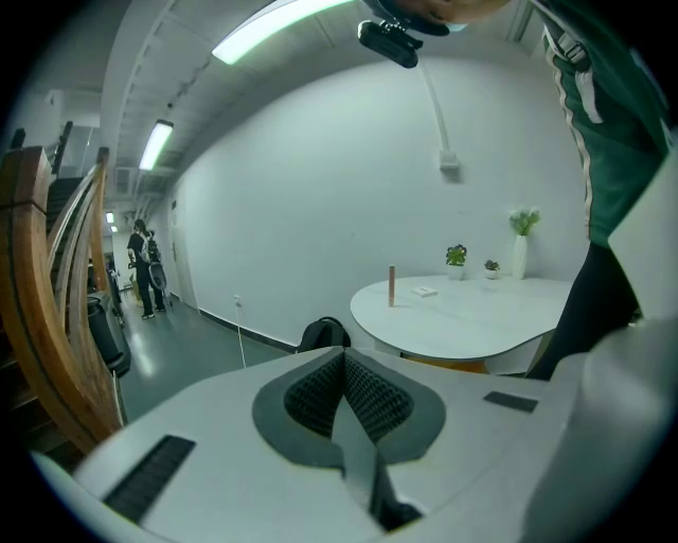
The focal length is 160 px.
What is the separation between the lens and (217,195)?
4.358 feet

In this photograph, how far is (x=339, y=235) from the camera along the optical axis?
0.936m

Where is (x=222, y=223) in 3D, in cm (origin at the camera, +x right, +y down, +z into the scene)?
(-118.4, -45.1, 134.8)

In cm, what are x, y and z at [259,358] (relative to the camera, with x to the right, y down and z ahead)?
(-71.8, 78.3, 118.6)

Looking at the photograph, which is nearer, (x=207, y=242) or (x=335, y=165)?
(x=335, y=165)

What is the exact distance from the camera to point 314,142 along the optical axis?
0.879 m

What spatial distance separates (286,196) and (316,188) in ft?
0.788

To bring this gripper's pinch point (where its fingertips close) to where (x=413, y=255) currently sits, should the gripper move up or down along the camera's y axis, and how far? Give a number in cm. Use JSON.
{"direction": "up", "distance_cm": 12.5}

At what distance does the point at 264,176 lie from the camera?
1067mm

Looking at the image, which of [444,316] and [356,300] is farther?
[356,300]

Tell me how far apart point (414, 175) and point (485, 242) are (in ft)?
1.658

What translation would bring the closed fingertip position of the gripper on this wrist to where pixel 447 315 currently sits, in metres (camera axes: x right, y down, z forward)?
(0.265, 0.068, 0.253)

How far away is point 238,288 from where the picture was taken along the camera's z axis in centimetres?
140.8

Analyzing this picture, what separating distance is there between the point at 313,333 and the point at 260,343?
33.65 inches

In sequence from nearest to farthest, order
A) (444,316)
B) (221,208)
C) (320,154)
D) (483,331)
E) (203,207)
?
(483,331) < (444,316) < (320,154) < (221,208) < (203,207)

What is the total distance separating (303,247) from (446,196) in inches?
35.05

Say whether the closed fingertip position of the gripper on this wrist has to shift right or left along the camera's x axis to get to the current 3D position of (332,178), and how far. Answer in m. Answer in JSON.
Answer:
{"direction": "left", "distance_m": 0.068}

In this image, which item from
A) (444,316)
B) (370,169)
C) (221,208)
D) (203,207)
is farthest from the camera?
(203,207)

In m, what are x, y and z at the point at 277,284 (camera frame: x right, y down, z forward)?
(-0.507, 0.126, 1.193)

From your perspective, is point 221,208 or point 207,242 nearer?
point 221,208

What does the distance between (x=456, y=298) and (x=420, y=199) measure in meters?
0.535

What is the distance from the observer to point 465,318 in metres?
0.331

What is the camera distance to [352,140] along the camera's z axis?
79.6 cm

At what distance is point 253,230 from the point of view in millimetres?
1193

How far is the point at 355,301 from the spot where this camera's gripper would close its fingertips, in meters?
0.395

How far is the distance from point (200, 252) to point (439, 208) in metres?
2.450

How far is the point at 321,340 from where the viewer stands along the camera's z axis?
37.16 inches
